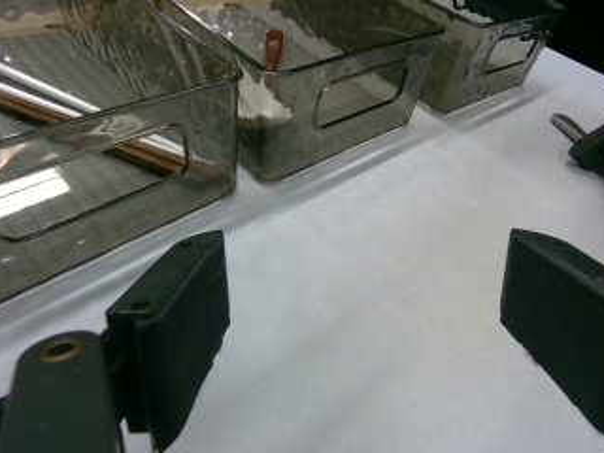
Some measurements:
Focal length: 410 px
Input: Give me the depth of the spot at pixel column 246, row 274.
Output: Around 21.3 cm
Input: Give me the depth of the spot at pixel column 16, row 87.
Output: Around 29.3 cm
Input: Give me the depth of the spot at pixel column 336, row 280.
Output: Around 21.7 cm
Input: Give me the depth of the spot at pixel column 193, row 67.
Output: Around 23.6 cm
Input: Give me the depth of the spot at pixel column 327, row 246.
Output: Around 23.2 cm
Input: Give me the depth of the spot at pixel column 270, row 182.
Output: Around 26.3 cm
